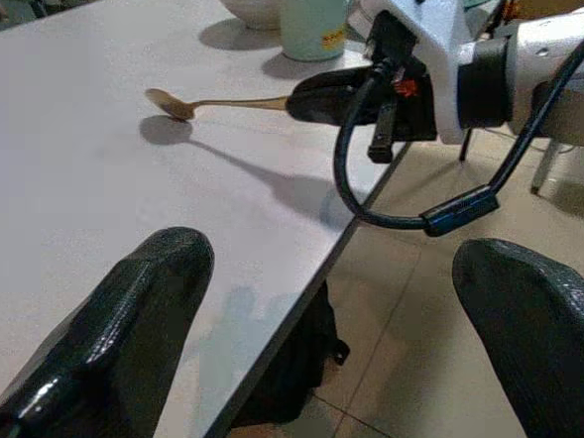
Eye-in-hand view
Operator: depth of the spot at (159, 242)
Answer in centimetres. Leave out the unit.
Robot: 8.7
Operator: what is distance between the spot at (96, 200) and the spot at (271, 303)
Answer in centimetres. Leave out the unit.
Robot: 15.8
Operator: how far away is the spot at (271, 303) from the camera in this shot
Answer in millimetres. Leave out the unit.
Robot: 219
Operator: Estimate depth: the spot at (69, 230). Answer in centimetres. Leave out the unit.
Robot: 26.6
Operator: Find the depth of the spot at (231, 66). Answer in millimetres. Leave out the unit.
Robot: 457
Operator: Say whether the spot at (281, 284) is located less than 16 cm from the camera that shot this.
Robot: no
